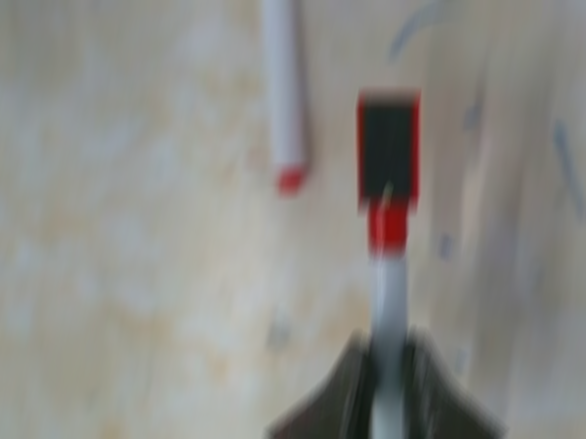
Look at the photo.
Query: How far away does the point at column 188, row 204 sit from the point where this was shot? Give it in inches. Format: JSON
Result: {"result_in": 8.0}
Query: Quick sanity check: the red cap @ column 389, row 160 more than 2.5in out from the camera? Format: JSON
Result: {"result": true}
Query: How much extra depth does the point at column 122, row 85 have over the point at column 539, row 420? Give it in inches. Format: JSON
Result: {"result_in": 1.8}
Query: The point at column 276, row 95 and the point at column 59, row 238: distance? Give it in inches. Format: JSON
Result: {"result_in": 3.9}
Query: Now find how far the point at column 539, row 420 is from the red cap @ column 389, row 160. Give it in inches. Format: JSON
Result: {"result_in": 3.6}
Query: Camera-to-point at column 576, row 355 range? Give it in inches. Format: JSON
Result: {"result_in": 6.0}
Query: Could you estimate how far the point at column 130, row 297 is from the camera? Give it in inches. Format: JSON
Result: {"result_in": 8.6}
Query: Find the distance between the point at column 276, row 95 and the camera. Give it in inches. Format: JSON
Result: {"result_in": 7.1}
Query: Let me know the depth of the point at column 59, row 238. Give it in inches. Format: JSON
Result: {"result_in": 9.0}
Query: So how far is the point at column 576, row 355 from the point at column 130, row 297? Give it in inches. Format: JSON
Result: {"result_in": 5.8}
